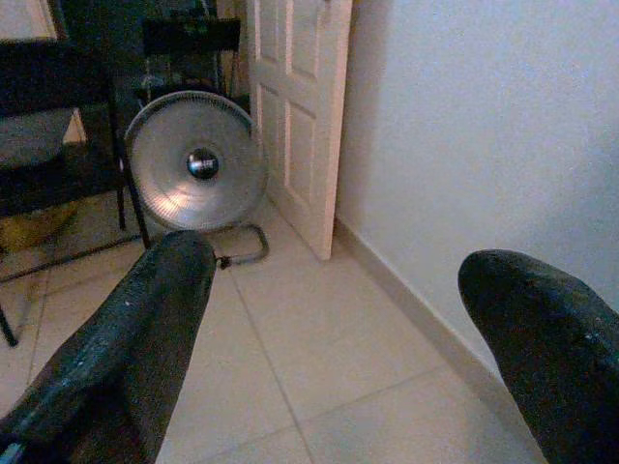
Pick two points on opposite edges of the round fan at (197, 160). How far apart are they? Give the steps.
Real size ≈ 40.5 cm
Opposite edges: (182, 91), (213, 229)
Apparent size = √((213 − 182)² + (229 − 91)²) = 141 px
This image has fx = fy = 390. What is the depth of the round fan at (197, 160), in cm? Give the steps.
Distance = focal length × real size ÷ apparent size = 390 × 40.5 ÷ 141 = 112.0 cm
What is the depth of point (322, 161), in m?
1.139
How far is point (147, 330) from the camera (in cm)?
6.4
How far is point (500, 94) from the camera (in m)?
0.694
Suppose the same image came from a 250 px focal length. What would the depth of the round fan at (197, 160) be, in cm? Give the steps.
Distance = focal length × real size ÷ apparent size = 250 × 40.5 ÷ 141 = 71.8 cm
